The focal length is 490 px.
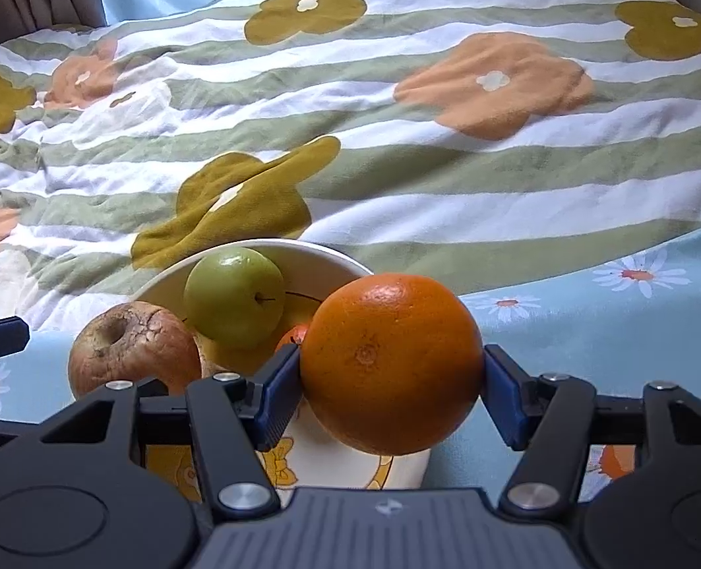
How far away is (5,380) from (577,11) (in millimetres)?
1001

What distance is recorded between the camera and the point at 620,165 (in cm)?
51.6

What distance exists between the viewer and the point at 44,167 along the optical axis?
847 millimetres

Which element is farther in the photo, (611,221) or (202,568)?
(611,221)

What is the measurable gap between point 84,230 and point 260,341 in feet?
1.930

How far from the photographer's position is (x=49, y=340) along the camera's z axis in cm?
32.8

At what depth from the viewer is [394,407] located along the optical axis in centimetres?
12.0

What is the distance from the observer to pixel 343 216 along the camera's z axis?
571 millimetres

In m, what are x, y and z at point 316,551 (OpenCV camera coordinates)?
(-0.004, 0.031, 0.051)

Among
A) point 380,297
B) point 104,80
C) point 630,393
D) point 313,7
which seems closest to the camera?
point 380,297

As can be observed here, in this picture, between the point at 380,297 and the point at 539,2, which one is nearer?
the point at 380,297

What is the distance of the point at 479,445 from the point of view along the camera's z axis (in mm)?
226

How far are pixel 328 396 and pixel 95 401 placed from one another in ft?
0.198

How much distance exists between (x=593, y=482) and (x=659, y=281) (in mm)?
131

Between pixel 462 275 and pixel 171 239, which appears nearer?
pixel 462 275

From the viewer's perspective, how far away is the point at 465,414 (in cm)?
12.7

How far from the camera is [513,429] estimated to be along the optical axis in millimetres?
97

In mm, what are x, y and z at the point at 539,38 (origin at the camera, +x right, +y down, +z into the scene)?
(310, -404, 698)

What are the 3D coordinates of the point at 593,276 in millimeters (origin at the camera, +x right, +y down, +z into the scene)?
(150, -3, 279)

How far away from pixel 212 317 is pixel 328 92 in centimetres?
57.7

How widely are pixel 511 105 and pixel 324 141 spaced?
259 mm

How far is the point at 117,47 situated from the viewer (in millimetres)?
1003

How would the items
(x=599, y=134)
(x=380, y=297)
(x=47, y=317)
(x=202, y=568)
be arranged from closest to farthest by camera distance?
(x=202, y=568)
(x=380, y=297)
(x=599, y=134)
(x=47, y=317)
